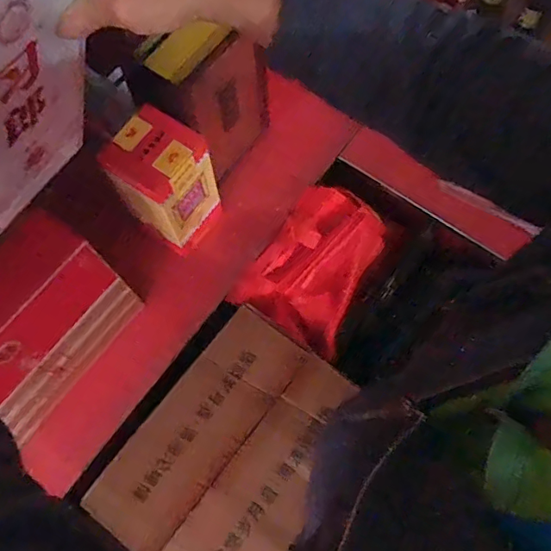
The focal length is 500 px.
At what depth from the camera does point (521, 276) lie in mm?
904

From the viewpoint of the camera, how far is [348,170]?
978 millimetres

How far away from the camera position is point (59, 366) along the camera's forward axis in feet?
2.377

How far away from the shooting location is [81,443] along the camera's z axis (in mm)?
846

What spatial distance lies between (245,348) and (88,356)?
0.266m

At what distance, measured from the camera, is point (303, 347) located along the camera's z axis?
0.934 m

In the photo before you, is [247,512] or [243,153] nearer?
[247,512]

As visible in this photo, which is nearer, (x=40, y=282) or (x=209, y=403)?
(x=40, y=282)

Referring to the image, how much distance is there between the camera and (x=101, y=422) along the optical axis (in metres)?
0.857

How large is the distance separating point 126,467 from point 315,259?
48.7 centimetres

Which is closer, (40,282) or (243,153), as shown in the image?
(40,282)

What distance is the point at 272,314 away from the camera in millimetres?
939

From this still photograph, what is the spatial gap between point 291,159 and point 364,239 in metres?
0.205

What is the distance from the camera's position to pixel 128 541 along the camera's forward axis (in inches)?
30.79

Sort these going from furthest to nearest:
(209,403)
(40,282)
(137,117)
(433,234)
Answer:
(433,234), (209,403), (40,282), (137,117)

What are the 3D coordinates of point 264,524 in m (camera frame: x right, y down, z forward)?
(-0.018, 0.408, 0.809)

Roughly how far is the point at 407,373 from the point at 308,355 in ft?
0.619

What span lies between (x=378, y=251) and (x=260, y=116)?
326 millimetres

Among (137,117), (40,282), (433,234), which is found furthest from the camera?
(433,234)

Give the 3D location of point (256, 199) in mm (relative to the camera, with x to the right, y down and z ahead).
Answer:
(-36, -146, 957)

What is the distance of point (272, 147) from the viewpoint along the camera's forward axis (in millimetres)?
925

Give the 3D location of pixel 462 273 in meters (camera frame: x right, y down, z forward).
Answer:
(0.352, -0.003, 0.936)

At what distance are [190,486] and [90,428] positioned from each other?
201 millimetres
